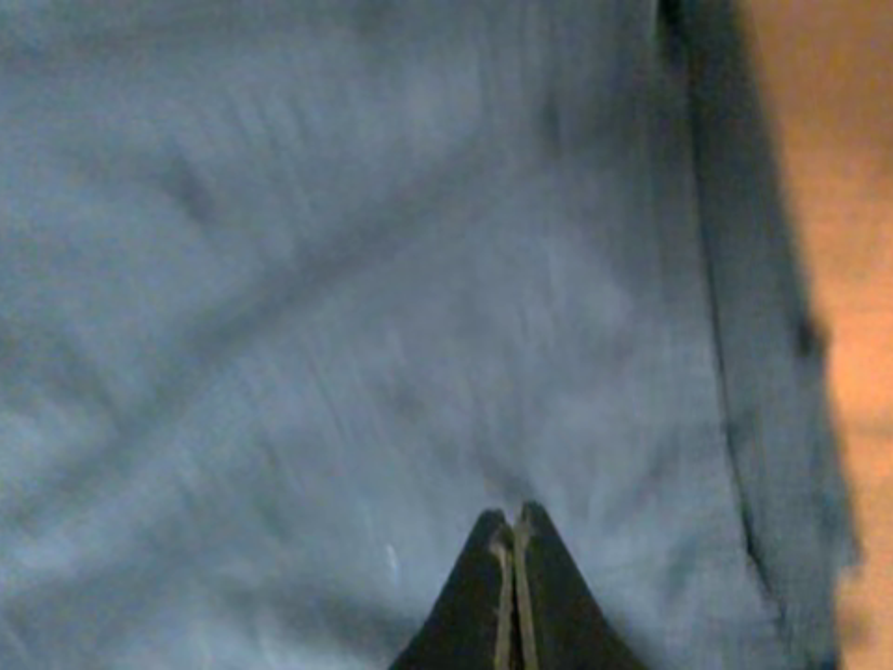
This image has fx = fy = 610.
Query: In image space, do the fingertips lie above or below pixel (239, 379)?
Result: The fingertips appear below pixel (239, 379) in the image.
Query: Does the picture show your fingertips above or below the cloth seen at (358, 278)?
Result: In the picture, the fingertips are below the cloth seen at (358, 278).
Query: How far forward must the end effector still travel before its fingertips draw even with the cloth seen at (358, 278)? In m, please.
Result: 0.116 m ahead.
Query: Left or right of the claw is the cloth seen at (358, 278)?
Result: left
